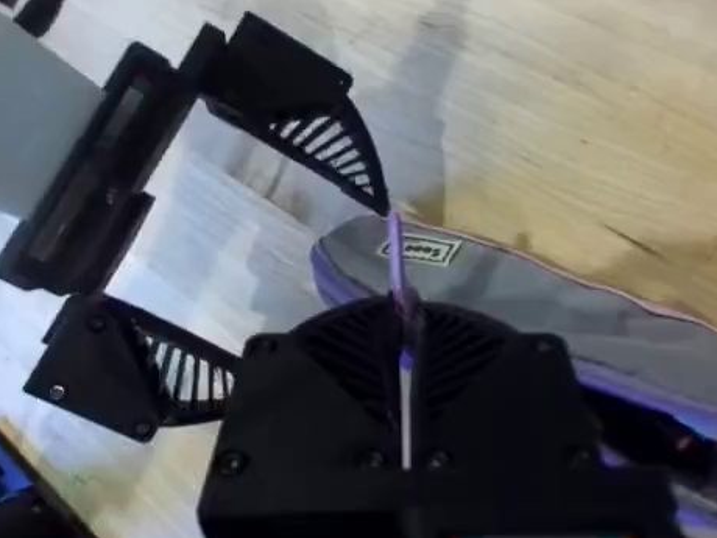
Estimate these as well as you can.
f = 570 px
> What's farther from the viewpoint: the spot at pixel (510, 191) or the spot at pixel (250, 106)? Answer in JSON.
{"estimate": "spot at pixel (510, 191)"}
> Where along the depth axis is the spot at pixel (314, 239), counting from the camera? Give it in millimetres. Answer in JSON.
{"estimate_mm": 373}
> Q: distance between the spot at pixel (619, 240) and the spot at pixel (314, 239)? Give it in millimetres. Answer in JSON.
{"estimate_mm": 185}
